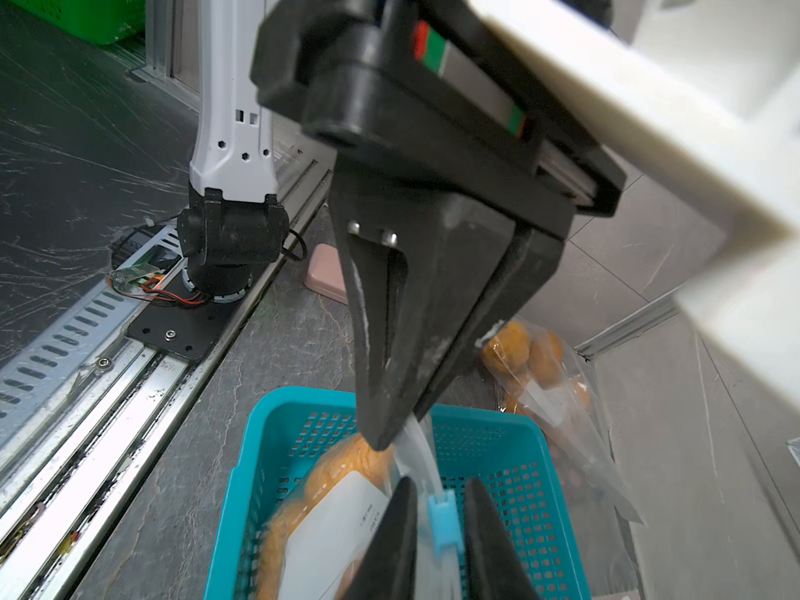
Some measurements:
To grab the potatoes at pixel (341,462), do I steer left or right?
[A] right
[B] left
Answer:
B
how far do the fingers have to go forward to get to the potatoes at pixel (341,462)
[A] 15.0 centimeters
[B] 24.7 centimeters
[C] 9.1 centimeters
Answer:
C
